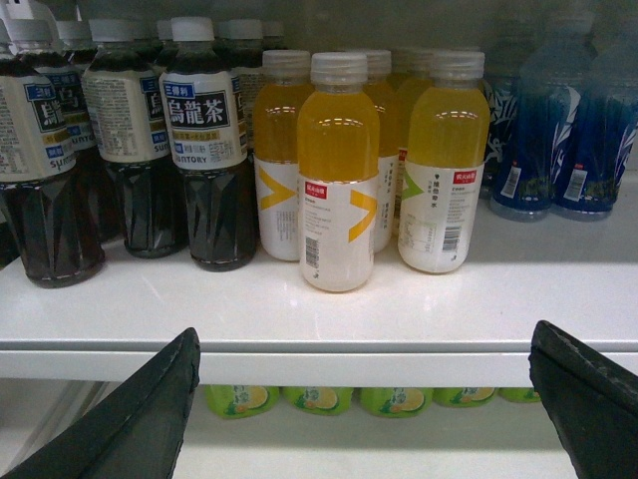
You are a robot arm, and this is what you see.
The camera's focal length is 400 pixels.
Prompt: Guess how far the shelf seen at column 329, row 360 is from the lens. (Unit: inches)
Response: The depth is 11.5 in.

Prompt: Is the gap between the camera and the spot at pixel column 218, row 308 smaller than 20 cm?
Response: No

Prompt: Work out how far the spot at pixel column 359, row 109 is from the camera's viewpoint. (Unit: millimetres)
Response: It's about 279 mm away.

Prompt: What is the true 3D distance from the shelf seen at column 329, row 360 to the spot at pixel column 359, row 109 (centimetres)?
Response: Close to 18.2 cm.

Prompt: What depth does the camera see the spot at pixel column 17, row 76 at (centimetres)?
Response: Estimated at 27.8 cm.

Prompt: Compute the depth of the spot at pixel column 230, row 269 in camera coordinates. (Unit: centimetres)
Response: Depth: 37.2 cm.

